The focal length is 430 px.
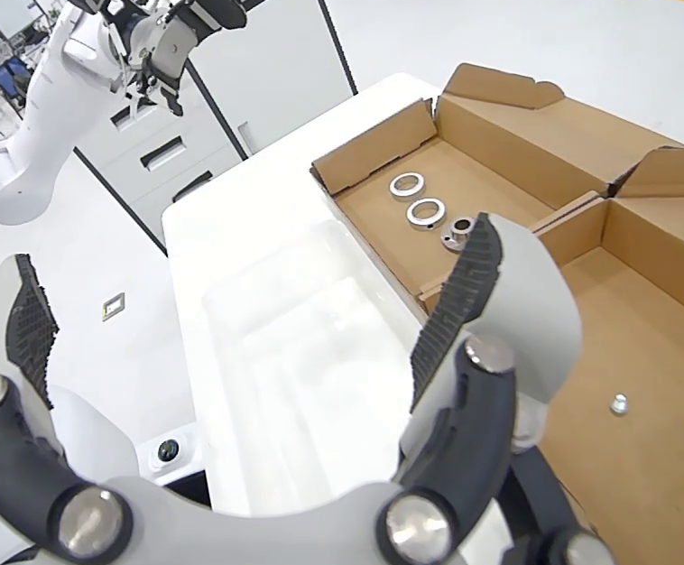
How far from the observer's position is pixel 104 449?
49.8 cm

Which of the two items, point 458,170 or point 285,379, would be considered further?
point 458,170

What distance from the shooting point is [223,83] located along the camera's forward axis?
0.979 metres

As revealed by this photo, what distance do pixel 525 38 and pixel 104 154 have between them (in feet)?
6.463

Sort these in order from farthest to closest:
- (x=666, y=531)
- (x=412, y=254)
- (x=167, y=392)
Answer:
(x=167, y=392), (x=412, y=254), (x=666, y=531)

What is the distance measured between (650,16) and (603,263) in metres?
1.975

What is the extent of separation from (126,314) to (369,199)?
1.376 meters

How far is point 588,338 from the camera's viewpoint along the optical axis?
457mm

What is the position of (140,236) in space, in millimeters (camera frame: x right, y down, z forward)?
(-1007, -215, 1999)

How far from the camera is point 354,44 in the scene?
257.9cm

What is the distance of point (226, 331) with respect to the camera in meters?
0.600

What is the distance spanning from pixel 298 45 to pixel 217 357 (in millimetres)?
813

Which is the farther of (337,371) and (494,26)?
(494,26)

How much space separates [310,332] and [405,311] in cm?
12.0

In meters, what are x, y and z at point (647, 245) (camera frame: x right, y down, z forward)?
(0.289, -0.036, 0.457)

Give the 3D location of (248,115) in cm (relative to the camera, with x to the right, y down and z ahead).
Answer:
(-24.6, -42.5, 105.7)

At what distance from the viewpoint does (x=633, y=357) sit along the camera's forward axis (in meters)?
0.436

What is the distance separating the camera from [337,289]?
0.588 meters

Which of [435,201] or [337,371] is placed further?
[435,201]

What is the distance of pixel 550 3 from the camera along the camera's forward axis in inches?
84.21

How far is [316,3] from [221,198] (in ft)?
1.842

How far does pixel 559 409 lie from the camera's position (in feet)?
1.399

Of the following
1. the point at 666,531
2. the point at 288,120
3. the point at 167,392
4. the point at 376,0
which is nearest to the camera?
the point at 666,531
